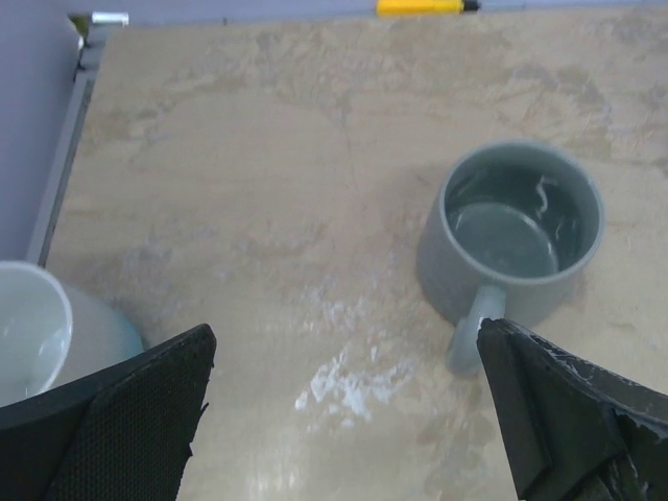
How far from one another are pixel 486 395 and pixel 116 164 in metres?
0.333

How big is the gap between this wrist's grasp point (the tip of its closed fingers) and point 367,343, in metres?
0.155

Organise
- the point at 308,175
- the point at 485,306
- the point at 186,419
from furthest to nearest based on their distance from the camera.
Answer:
the point at 308,175 > the point at 485,306 > the point at 186,419

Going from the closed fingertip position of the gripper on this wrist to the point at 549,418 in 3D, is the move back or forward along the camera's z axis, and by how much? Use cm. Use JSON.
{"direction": "back", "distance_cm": 5.5}

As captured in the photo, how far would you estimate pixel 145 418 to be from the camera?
0.340 ft

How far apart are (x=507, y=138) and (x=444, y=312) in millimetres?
164

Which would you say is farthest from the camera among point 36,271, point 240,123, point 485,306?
point 240,123

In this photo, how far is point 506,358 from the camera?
0.121 meters

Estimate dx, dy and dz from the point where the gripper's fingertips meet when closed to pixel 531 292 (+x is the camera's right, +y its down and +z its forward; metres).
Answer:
(0.097, -0.004, 0.078)

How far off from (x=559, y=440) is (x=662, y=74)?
0.421m

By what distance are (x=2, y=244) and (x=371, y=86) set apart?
0.320m

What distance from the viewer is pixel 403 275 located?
0.316 metres

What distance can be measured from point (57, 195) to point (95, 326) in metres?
0.183

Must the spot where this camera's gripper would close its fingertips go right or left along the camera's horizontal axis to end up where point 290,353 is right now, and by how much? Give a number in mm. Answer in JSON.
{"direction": "left", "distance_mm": 35}

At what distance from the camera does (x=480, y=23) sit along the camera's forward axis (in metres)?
0.413

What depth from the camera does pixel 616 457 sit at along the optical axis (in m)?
0.067

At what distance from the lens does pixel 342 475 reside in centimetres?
26.7

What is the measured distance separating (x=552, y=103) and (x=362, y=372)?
0.902 feet

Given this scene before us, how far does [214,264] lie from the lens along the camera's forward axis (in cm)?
33.4

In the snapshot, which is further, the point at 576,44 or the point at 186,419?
the point at 576,44

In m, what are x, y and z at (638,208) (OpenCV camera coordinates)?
(0.232, -0.032, 0.318)

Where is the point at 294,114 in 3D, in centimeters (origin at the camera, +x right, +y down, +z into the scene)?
(-3.2, -11.5, 38.5)

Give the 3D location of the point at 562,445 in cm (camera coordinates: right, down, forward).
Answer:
(4.7, 4.0, 8.7)

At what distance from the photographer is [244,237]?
0.341 meters

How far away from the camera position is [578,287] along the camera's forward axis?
0.979 ft

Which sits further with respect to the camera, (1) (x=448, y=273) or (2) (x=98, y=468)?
(1) (x=448, y=273)

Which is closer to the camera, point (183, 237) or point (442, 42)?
point (183, 237)
